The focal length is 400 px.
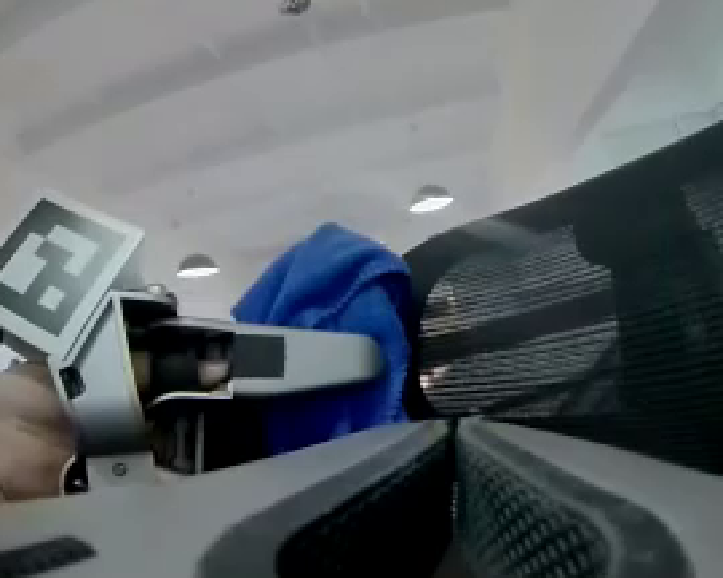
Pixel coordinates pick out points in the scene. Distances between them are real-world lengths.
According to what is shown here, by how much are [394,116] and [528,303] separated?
4783mm

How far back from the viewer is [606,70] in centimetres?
185.8

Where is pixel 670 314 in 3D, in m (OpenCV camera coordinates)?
(0.137, 0.016, 0.150)

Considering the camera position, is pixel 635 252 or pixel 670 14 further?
pixel 670 14

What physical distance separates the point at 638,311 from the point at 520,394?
0.253 feet

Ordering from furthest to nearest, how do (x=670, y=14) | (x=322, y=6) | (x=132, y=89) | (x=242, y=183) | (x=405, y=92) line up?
(x=242, y=183), (x=405, y=92), (x=132, y=89), (x=322, y=6), (x=670, y=14)

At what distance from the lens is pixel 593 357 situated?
18.1cm

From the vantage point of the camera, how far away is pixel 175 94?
12.231 ft

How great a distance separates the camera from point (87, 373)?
15.9 centimetres

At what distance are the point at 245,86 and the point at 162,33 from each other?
0.994m

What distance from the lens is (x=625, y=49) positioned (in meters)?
1.592

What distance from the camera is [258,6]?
111.89 inches

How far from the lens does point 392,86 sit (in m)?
4.008

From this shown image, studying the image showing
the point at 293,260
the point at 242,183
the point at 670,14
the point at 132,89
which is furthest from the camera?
the point at 242,183

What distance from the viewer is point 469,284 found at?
9.41 inches

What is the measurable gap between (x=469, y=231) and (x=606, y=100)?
9.009ft

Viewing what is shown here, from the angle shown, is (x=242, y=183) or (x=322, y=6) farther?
(x=242, y=183)

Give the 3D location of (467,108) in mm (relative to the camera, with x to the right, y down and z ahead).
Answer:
(1239, -2205, 4506)

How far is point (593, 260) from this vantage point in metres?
0.190

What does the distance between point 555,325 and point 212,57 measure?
409.4cm

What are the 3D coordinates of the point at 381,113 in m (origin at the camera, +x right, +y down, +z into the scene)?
(0.182, -2.026, 4.451)

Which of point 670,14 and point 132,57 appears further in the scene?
point 132,57

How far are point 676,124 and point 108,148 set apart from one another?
622.2cm
